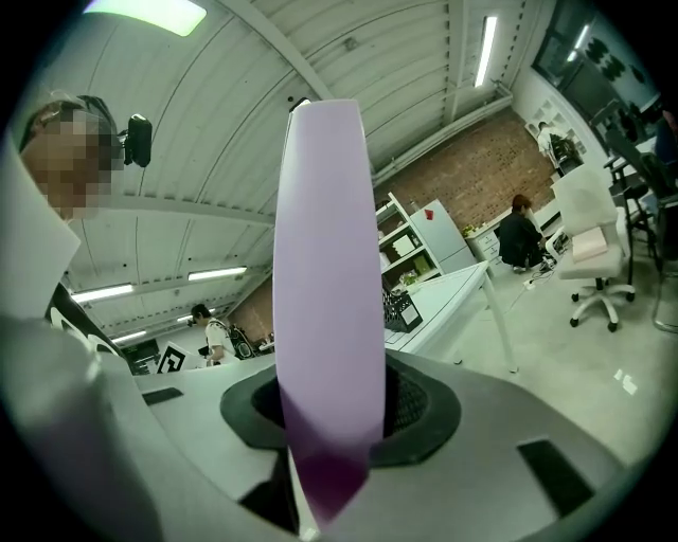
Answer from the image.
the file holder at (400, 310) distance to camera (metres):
0.59
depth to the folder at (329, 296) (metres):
0.07
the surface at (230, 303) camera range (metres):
5.45
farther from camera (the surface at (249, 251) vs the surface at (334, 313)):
surface at (249, 251)
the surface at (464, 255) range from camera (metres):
2.12
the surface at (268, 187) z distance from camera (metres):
2.22
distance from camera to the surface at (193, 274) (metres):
2.27
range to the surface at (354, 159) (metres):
0.08
